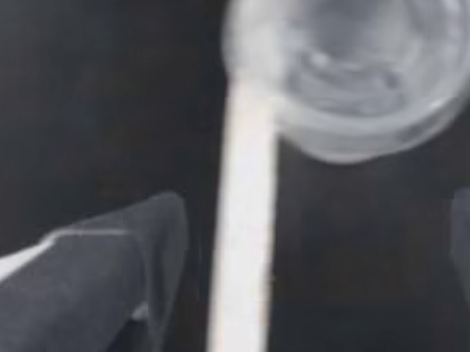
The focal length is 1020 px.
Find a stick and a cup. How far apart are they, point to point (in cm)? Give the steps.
Stick: at (241, 269), depth ~ 20.1 cm
Cup: at (357, 40), depth ~ 18.4 cm
Difference in the image plane ~ 4.9 cm
Depth difference = 20.1 - 18.4 = 1.7 cm
Total distance = sqrt(difference in the image plane**2 + depth difference**2) = sqrt(4.9**2 + 1.7**2) = 5.2 cm
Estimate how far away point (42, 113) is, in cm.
21.1
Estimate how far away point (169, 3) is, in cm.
22.2
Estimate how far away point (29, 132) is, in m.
0.209
